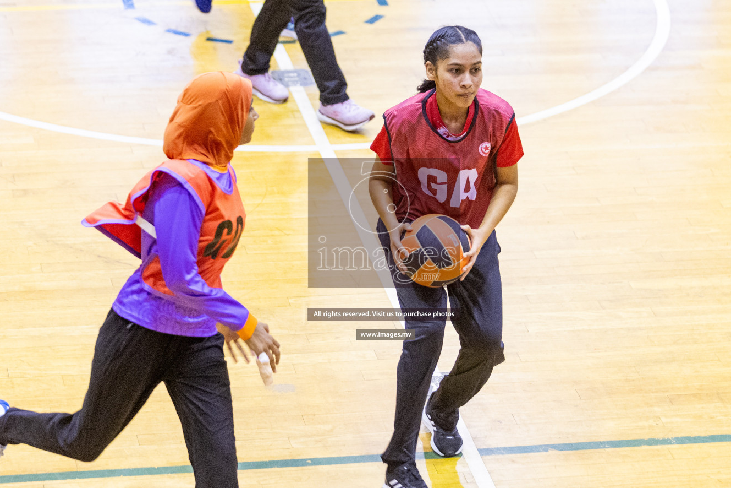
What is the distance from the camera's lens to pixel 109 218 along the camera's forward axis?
6.23 meters

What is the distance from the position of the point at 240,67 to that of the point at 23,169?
2545 mm

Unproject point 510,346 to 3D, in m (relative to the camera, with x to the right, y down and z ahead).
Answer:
(0.71, 0.50, 9.57)

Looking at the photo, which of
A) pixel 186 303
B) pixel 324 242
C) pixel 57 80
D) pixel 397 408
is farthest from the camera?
pixel 57 80

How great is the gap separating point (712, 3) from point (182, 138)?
36.8ft

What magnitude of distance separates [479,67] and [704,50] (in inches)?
332

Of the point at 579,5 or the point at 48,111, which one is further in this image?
the point at 579,5

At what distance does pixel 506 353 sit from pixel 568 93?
4.87 metres

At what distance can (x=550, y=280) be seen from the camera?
1047 centimetres

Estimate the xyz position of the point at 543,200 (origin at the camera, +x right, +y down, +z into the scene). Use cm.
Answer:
(107, -26, 1171)

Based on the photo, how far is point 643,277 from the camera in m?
10.5

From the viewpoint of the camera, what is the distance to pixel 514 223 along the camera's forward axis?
11.3 m

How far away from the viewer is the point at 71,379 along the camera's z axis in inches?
345

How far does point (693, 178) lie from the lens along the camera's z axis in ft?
40.0

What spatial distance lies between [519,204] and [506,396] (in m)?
2.85

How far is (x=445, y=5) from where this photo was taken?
16249 mm

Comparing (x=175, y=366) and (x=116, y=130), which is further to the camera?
(x=116, y=130)

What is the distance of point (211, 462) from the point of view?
21.2ft

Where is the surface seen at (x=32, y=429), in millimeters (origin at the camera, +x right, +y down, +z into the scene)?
(-1206, 672, 7026)

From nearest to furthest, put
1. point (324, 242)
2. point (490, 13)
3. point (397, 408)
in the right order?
point (397, 408)
point (324, 242)
point (490, 13)

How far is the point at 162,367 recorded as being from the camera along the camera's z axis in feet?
21.5

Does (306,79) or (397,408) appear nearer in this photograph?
(397,408)

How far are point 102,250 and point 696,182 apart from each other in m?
3.88
